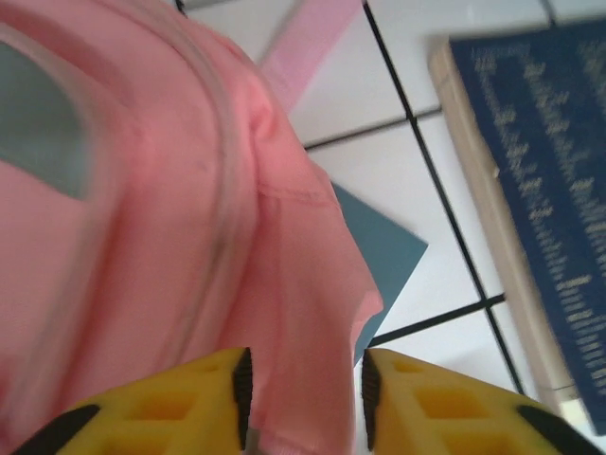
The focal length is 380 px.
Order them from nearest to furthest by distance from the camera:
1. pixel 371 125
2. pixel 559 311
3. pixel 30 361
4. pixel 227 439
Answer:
pixel 227 439 → pixel 30 361 → pixel 559 311 → pixel 371 125

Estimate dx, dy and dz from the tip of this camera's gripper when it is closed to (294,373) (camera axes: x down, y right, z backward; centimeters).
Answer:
(1.0, -0.4, -2.1)

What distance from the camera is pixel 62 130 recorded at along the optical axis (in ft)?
0.329

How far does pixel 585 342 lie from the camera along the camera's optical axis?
0.155 metres

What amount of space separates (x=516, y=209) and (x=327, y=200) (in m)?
0.098

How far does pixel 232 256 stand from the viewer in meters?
0.115

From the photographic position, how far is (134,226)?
111 millimetres

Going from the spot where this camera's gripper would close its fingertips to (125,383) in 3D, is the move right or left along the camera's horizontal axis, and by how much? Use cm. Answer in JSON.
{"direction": "left", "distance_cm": 5.2}

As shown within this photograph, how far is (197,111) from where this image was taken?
0.111 meters

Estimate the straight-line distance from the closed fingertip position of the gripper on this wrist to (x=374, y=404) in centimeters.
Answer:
1.8

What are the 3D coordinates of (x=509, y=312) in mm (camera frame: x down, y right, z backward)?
(39, 99, -177)

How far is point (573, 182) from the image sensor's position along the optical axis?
172 mm

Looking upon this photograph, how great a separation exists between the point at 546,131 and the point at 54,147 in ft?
0.663

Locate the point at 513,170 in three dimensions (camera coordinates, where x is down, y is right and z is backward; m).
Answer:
(-0.028, 0.098, -0.172)

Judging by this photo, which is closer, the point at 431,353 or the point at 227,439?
the point at 227,439

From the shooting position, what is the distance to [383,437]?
0.258ft

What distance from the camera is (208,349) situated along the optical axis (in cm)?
11.4

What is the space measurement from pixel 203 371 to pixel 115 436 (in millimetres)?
21

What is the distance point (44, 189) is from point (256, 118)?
6.5cm

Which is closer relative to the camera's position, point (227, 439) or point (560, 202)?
point (227, 439)

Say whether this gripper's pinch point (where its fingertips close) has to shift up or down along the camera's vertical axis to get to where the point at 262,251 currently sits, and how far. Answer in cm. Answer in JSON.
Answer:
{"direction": "up", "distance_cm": 2.7}

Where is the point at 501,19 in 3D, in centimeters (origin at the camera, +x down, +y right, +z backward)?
(-11.8, 11.2, -20.8)

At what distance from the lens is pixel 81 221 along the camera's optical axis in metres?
0.105

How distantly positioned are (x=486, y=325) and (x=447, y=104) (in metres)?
0.111

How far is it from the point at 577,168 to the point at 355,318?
0.139m

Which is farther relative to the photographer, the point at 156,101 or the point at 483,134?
the point at 483,134

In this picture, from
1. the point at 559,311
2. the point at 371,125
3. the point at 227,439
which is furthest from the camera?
the point at 371,125
